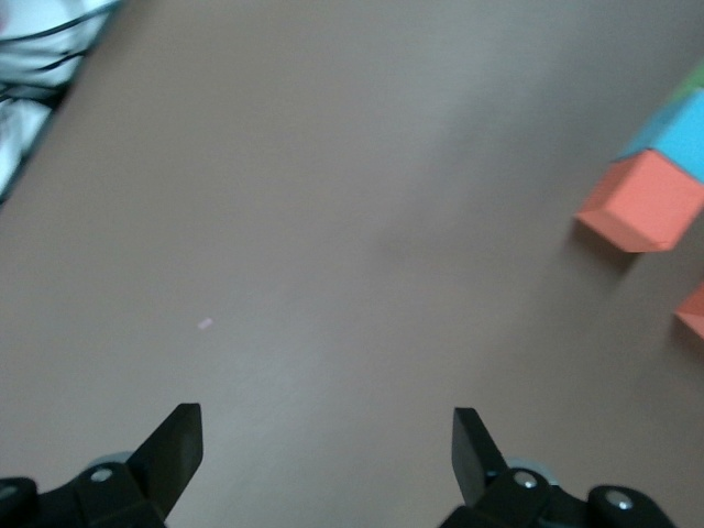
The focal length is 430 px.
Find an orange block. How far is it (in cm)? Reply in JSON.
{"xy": [644, 204], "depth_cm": 34.8}
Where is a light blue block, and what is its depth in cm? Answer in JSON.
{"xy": [673, 132], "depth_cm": 34.8}
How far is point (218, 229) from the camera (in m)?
0.436
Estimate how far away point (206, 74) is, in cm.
43.3
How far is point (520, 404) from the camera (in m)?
0.418
